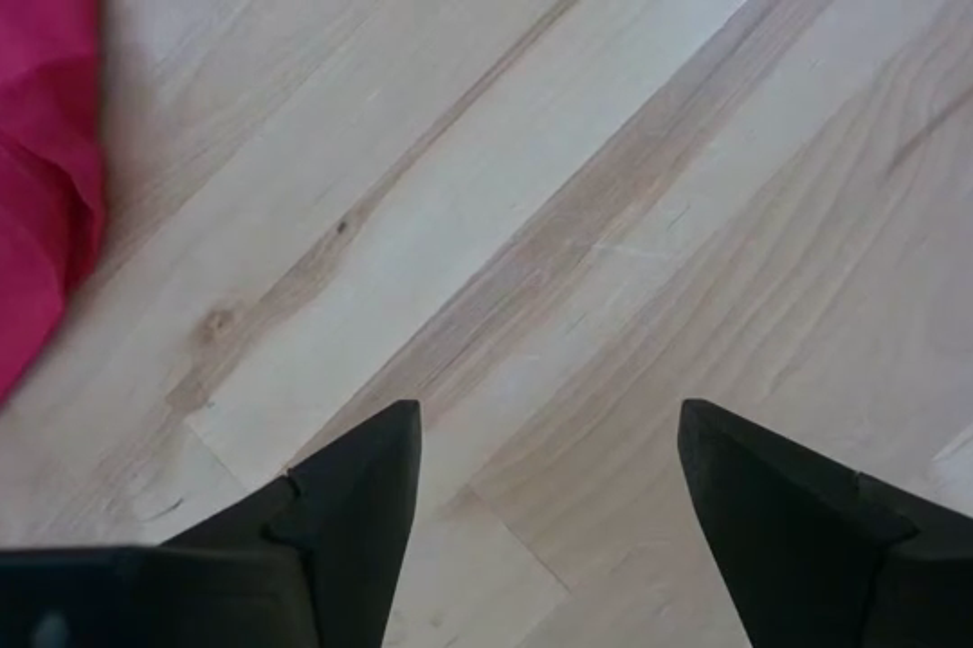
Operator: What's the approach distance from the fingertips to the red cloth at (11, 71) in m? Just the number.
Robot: 0.106
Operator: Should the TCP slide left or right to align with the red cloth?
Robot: left
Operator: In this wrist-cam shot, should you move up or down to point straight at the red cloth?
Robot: up
